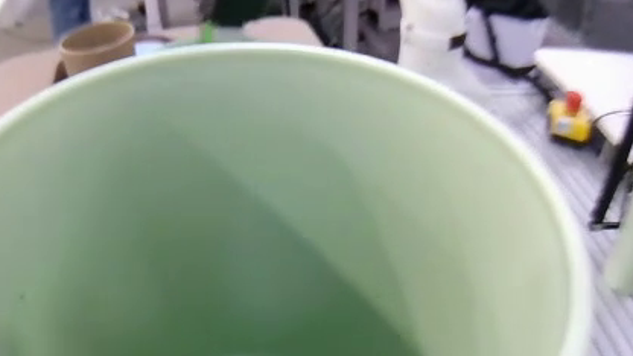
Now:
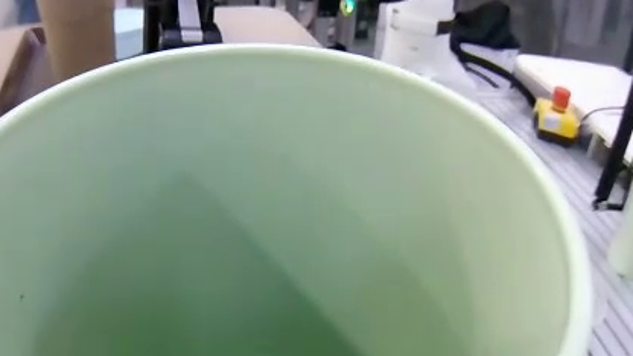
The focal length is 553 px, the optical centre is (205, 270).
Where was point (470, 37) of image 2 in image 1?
[499, 7]
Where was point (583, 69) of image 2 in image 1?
[601, 61]
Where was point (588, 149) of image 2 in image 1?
[600, 152]
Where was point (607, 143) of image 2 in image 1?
[613, 151]
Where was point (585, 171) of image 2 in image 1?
[592, 175]
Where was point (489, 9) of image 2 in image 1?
out of view
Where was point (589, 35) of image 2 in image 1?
out of view
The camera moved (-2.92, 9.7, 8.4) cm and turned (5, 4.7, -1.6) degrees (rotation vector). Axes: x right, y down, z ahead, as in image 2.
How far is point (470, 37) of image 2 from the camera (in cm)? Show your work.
Same point in image 1: (499, 7)
Lens distortion: too large to triangulate
Depth by eye: about 202.8 cm
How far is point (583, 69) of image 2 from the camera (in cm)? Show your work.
Same point in image 1: (601, 61)
Lens distortion: too large to triangulate
Depth by eye: about 103.5 cm
